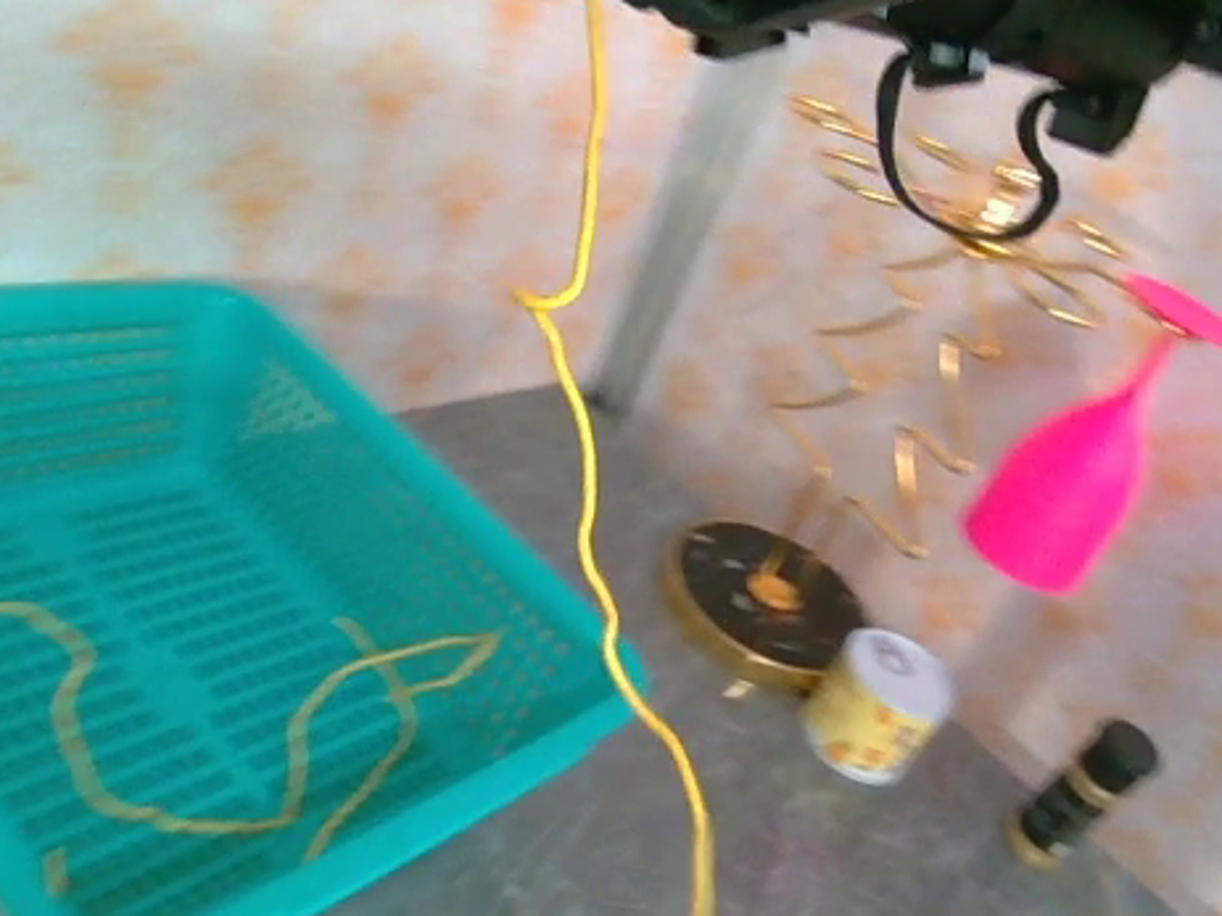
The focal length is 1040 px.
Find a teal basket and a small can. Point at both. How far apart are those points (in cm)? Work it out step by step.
Teal basket: pixel (133, 458), depth ≈ 57.0 cm
Small can: pixel (877, 706), depth ≈ 60.9 cm
Gap across the image ≈ 44.1 cm
Depth gap = 60.9 - 57.0 = 3.9 cm
Total distance = √(gap across the image² + depth gap²) = √(44.1² + 3.9²) = 44.3 cm
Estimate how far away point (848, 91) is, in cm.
71.7
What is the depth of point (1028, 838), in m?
0.643
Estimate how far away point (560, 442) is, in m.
0.794
